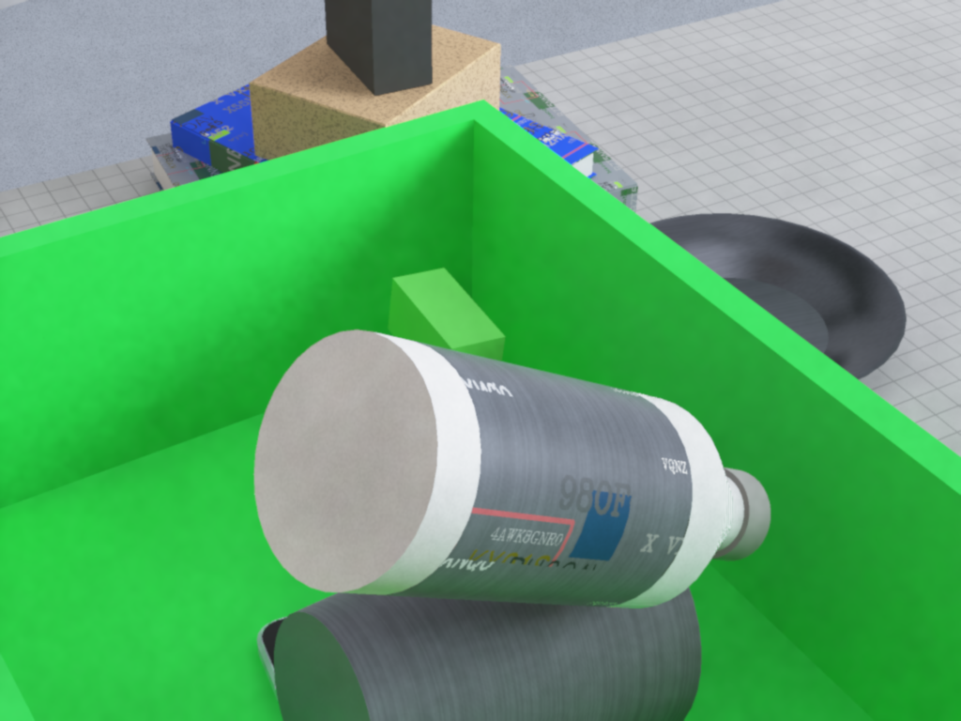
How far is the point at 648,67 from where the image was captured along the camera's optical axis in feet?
3.201

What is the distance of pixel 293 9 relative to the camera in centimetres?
322.0

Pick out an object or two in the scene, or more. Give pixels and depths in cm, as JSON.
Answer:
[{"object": "bottle", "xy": [490, 482], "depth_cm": 36.8}]

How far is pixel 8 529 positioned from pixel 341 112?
257 millimetres

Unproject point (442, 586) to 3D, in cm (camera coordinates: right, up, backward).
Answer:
(-0.9, -5.6, -38.0)

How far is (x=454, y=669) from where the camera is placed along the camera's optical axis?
45.4 centimetres

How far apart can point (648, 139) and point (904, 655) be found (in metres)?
0.441

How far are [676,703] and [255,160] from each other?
1.345ft

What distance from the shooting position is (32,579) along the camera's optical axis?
606 millimetres

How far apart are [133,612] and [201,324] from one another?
12.5 centimetres

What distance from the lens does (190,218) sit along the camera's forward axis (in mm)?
614

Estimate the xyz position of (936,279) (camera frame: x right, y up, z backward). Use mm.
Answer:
(233, 41, -788)

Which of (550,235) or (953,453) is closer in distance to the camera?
(953,453)

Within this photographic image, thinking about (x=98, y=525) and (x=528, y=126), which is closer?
(x=98, y=525)

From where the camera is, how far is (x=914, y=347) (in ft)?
2.432

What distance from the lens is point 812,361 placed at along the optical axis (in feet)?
1.744

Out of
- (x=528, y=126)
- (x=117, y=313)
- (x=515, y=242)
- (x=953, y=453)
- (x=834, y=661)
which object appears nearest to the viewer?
(x=953, y=453)

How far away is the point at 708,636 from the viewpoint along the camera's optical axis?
23.11 inches
